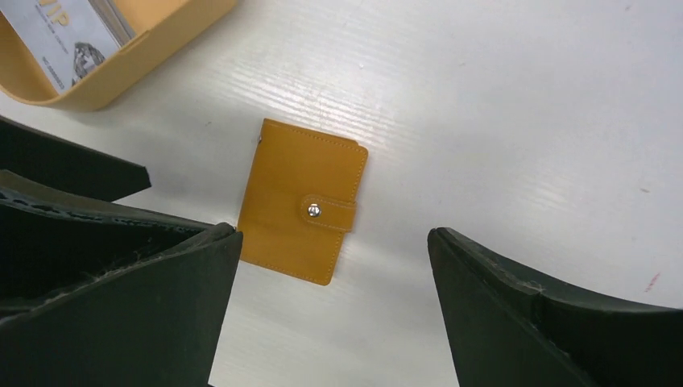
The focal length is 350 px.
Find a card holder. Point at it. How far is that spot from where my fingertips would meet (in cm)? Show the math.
Where the fingertips would meet: pixel (332, 234), depth ~ 14.9 cm
Card holder: pixel (297, 214), depth ~ 24.8 cm
Forward = object depth - fingertip depth = 24.8 - 14.9 = 9.9 cm
Right of the fingertips ~ -2.7 cm
Down from the fingertips ~ -0.3 cm
Distance = sqrt(forward**2 + right**2 + down**2) = sqrt(9.9**2 + (-2.7)**2 + (-0.3)**2) = 10.3 cm
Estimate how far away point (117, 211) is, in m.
0.118
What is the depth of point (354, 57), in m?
0.253
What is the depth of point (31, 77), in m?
0.255
